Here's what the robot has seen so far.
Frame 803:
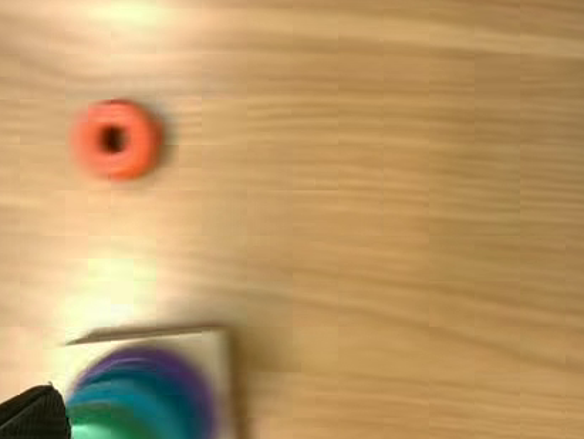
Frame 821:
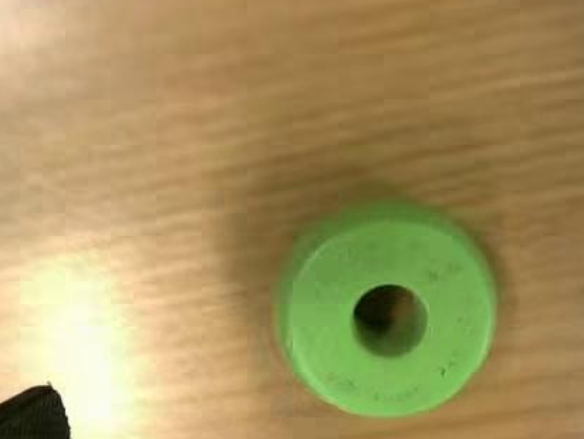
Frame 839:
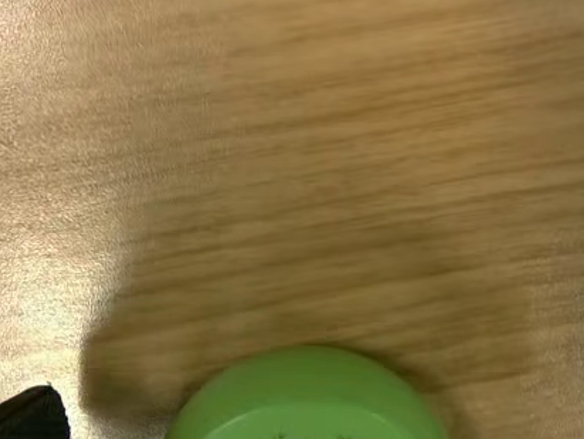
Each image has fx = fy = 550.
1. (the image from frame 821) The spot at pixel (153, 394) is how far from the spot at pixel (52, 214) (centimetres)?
5.5 cm
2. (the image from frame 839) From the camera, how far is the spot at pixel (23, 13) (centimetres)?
9.6 cm
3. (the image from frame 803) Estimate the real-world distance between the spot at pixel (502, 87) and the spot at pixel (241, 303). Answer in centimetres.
18.8 cm
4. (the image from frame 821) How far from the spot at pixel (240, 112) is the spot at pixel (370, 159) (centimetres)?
3.5 cm
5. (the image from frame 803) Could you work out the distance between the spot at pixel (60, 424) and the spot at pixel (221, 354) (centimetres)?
21.0 cm
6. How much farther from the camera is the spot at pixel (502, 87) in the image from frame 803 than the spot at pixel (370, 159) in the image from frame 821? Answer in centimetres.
15.6 cm
